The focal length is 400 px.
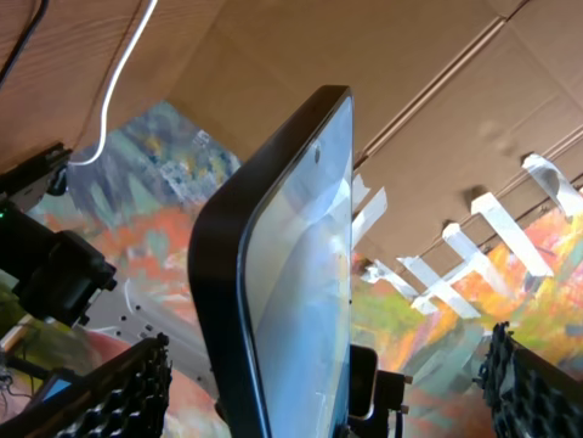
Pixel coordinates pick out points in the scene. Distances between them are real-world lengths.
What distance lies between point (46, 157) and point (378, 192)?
708mm

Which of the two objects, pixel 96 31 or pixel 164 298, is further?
pixel 164 298

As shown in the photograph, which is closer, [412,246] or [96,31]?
[96,31]

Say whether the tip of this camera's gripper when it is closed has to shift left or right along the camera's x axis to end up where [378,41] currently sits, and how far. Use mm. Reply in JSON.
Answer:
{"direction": "right", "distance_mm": 175}

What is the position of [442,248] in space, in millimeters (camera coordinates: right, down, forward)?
(417, 82, 1063)

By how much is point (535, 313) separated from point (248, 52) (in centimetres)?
111.2

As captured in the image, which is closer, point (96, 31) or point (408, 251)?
point (96, 31)

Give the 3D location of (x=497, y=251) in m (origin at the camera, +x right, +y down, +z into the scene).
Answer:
(0.568, 0.089, 1.051)

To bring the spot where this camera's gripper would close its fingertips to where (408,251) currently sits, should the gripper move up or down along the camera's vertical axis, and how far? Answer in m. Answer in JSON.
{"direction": "down", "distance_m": 0.056}

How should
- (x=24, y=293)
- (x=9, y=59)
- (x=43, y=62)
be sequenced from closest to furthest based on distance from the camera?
(x=9, y=59)
(x=43, y=62)
(x=24, y=293)

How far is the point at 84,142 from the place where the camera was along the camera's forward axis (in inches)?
25.30

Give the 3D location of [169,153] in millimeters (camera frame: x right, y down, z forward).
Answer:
(-311, -166, 1033)

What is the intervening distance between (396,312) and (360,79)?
2.361 ft

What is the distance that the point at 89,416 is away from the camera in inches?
2.47

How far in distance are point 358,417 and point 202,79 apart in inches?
32.47

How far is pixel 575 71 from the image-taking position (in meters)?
0.77

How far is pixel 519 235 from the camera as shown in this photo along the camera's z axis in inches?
39.62

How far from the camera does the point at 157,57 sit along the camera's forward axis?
672 millimetres

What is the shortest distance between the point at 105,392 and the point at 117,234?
4.018 ft

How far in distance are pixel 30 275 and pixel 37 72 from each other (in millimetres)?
207

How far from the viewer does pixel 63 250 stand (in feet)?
1.43

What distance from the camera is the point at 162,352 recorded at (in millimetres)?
92

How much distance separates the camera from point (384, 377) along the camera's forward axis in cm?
25.6

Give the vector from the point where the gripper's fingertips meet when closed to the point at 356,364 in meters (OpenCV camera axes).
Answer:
(0.038, 0.062, 0.163)

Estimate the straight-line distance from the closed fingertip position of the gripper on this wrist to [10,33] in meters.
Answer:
0.37

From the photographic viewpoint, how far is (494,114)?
84.8 cm

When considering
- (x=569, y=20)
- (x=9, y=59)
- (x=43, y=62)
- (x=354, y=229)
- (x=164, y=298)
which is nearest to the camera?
(x=9, y=59)
